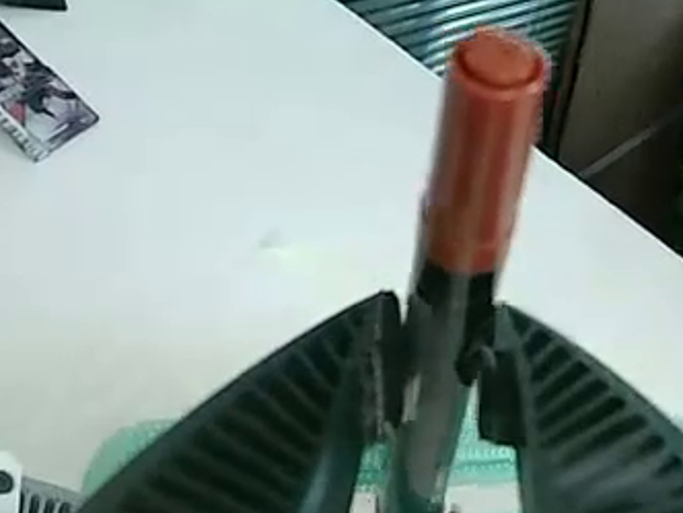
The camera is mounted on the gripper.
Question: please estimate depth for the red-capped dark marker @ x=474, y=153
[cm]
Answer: The red-capped dark marker @ x=474, y=153 lies at roughly 11.2 centimetres from the camera.

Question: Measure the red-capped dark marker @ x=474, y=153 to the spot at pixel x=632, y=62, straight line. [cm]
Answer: distance from the red-capped dark marker @ x=474, y=153 to the spot at pixel x=632, y=62 is roughly 160.5 centimetres

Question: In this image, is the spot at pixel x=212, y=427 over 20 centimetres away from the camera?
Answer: No.

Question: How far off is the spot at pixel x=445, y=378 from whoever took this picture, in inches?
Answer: The estimated depth of the spot at pixel x=445, y=378 from the camera is 5.3 inches.

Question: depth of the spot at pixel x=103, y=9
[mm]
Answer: The distance from the camera to the spot at pixel x=103, y=9 is 647 millimetres.

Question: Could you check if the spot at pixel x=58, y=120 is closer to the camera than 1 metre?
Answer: Yes.

